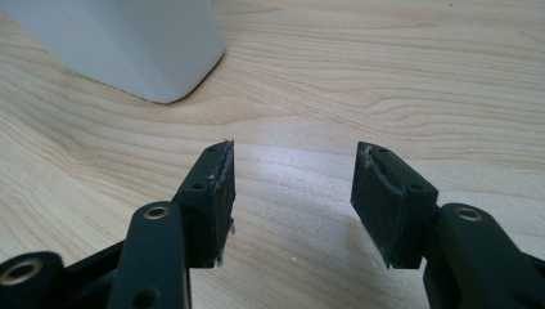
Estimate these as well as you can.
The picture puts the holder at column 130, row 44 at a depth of 6 inches.
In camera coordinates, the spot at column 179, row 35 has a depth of 6 inches.
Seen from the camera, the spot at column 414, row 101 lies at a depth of 6 inches.
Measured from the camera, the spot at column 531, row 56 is 6 inches away.
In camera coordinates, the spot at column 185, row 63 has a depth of 7 inches.
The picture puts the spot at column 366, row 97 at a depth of 6 inches.
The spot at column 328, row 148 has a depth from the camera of 6 inches.
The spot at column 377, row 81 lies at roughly 6 inches from the camera.
